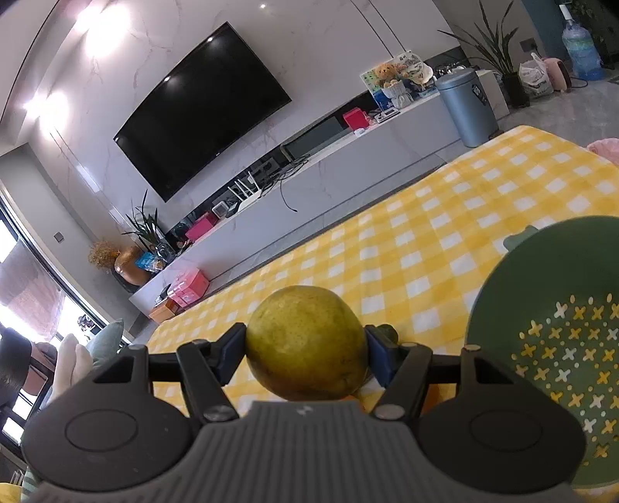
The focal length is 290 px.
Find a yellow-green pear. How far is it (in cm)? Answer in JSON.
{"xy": [307, 342], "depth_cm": 10.7}
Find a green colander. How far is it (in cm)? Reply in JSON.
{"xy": [499, 286], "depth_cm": 18.2}
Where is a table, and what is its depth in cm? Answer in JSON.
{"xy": [335, 264], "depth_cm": 48.8}
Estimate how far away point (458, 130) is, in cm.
132.3
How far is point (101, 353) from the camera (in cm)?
78.6
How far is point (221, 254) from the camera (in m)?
2.01
